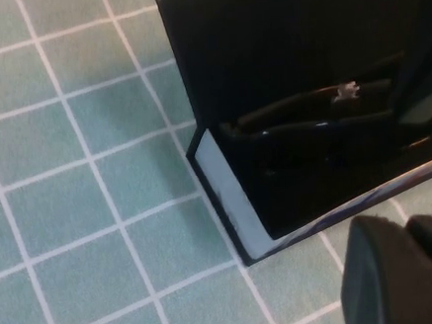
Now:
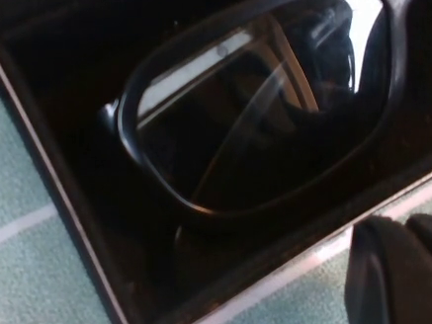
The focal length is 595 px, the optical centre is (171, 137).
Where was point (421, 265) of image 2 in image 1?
on the gripper
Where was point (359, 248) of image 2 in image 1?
on the gripper
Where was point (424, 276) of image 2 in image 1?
on the gripper
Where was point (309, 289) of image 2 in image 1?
[306, 241]
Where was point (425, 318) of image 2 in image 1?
on the gripper
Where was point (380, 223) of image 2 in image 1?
on the gripper
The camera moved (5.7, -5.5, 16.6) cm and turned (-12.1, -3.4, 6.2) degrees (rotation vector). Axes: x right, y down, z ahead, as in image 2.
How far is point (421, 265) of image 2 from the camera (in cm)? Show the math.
In image 1: it moves with the camera, so can't triangulate
Depth by eye ≈ 9.1 cm
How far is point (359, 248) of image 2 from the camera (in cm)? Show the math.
In image 1: it moves with the camera, so can't triangulate
Depth by eye ≈ 10.2 cm
